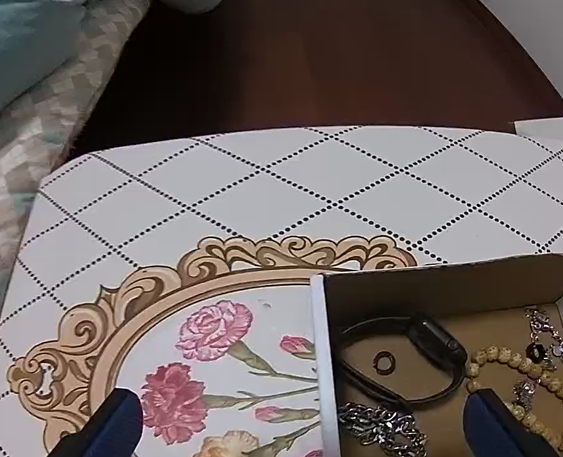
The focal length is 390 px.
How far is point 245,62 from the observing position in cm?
115.4

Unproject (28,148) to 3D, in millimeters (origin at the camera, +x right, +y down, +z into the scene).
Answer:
(-266, -92, 344)

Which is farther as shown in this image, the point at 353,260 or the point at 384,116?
the point at 384,116

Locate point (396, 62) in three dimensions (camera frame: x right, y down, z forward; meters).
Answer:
(0.354, -0.539, 1.127)

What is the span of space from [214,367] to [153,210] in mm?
132

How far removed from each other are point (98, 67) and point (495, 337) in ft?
1.841

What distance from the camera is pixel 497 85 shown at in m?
1.068

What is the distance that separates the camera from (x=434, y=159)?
0.980 feet

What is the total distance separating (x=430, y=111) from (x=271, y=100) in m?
0.437

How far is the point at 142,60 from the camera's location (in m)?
1.226

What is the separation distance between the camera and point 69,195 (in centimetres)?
30.8

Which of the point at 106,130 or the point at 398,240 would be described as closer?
the point at 398,240

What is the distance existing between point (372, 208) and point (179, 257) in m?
0.141

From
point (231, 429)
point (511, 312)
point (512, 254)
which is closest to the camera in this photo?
point (231, 429)

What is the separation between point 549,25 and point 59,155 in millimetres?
1292

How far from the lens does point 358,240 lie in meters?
0.262

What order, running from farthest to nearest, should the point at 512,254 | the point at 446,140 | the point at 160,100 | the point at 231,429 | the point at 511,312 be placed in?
the point at 160,100 > the point at 446,140 > the point at 512,254 > the point at 511,312 > the point at 231,429

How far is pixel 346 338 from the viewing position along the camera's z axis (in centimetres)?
21.9

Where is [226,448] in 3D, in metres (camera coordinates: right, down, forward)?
(-0.033, 0.123, 0.194)

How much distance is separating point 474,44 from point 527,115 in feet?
1.315

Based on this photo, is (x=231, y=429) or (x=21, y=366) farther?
(x=21, y=366)

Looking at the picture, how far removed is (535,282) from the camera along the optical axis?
7.51 inches

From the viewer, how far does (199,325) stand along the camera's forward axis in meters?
0.237
